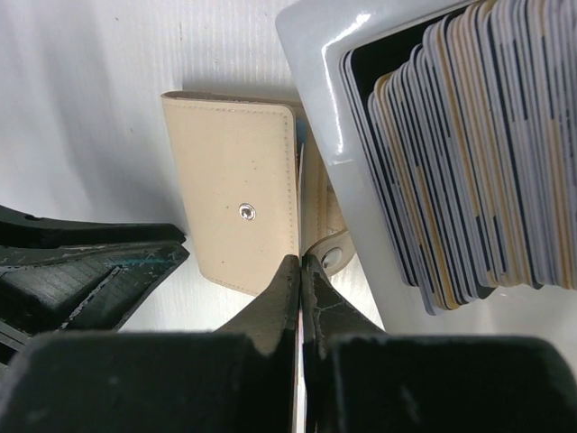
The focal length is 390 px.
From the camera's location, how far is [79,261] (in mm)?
198

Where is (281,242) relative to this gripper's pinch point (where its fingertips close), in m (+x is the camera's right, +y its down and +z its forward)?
(-0.008, -0.005, 0.032)

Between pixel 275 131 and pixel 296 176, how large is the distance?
20 mm

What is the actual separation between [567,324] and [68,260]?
22.8 centimetres

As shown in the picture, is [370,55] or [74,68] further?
[74,68]

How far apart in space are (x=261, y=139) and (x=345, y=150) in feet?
0.286

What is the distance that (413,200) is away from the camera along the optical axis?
78 millimetres

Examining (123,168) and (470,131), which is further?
(123,168)

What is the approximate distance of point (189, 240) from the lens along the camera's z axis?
246 millimetres

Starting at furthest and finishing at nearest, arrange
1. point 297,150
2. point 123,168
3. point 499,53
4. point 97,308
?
point 123,168 → point 97,308 → point 297,150 → point 499,53

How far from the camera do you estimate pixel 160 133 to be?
8.43 inches

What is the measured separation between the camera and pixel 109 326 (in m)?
0.217

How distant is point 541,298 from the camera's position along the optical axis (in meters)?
0.157

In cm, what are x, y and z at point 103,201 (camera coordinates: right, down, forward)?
(-12.7, -1.0, 27.1)

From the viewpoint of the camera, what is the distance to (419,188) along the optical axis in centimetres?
7.6

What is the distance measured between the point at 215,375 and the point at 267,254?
15.8cm

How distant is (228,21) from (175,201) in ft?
0.364

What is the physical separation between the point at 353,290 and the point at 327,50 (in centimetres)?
14.9

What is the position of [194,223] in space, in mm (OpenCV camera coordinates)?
(-49, 4, 206)

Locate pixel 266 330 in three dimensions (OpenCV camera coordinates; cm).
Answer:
(-0.4, 2.3, 7.9)

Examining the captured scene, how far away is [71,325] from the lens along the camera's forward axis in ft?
0.674

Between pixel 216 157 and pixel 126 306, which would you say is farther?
pixel 126 306

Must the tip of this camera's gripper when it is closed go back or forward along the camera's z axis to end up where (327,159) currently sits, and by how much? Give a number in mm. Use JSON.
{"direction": "back", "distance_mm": 66}

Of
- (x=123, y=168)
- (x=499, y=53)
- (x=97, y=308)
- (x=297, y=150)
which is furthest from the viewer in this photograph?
(x=123, y=168)

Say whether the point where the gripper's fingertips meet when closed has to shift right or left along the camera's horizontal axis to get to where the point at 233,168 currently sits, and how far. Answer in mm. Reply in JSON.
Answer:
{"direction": "left", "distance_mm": 29}

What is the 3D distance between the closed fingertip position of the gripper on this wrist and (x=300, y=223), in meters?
0.027

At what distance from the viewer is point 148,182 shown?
239mm
